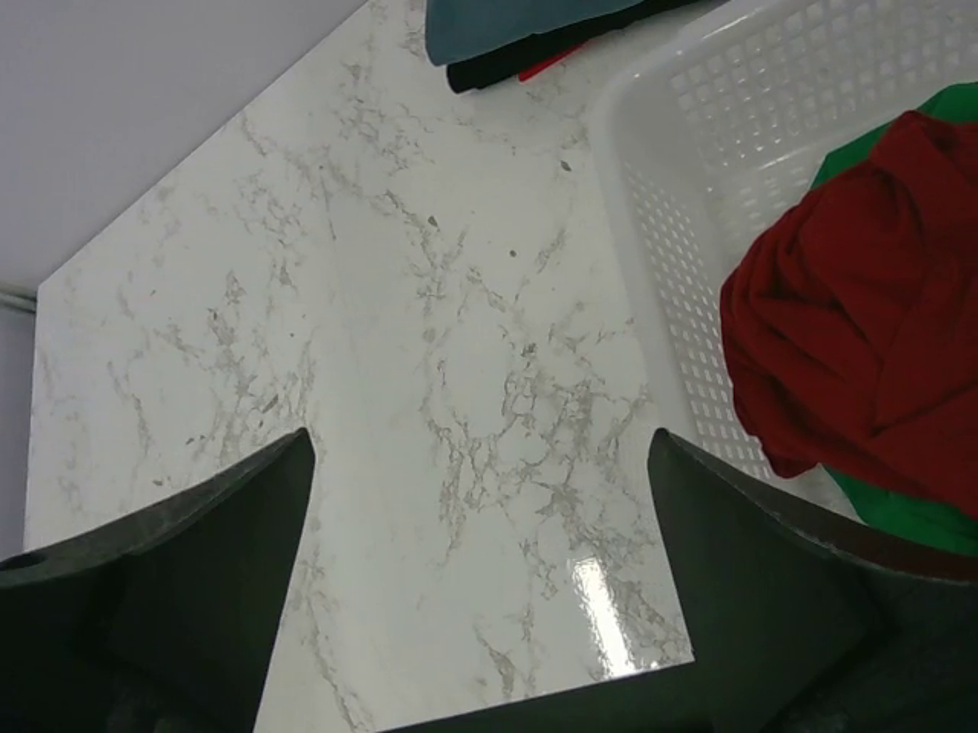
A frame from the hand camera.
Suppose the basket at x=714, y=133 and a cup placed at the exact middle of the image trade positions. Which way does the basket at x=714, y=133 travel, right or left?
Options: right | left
left
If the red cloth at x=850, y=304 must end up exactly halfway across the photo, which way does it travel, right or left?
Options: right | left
left
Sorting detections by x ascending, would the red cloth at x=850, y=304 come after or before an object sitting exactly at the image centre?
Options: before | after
after
